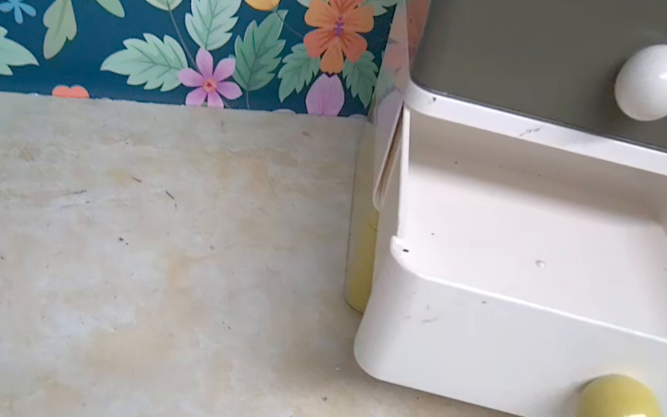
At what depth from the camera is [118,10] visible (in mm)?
509

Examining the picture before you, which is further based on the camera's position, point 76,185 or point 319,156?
point 319,156

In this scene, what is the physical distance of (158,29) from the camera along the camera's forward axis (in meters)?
0.526

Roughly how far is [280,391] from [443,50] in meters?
0.187

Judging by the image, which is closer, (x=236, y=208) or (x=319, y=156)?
(x=236, y=208)

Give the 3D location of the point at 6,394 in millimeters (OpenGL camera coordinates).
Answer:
(-168, -89, -257)

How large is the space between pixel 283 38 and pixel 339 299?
292 millimetres

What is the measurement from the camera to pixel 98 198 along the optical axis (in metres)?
0.396

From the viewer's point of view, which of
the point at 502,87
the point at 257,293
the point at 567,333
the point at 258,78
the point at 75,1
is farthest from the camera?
the point at 258,78

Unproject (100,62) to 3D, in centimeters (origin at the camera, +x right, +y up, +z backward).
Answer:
(-22.0, 12.4, -52.5)

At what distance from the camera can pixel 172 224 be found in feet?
1.287

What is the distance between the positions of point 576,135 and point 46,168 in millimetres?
363

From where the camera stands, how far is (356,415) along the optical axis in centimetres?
29.4

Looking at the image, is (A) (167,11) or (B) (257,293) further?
(A) (167,11)

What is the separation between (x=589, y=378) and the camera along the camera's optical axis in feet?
0.672

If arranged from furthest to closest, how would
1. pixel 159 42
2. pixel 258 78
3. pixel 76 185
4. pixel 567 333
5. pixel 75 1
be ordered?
pixel 258 78 > pixel 159 42 > pixel 75 1 > pixel 76 185 > pixel 567 333

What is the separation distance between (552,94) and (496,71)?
0.029 meters

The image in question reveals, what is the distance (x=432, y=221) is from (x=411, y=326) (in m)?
0.112

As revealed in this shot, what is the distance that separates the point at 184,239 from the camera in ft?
1.248

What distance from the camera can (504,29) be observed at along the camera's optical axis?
0.256 metres

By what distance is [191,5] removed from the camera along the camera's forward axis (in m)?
0.524

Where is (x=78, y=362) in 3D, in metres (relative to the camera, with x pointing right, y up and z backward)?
(-0.141, -0.080, -0.282)

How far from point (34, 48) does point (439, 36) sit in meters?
0.404
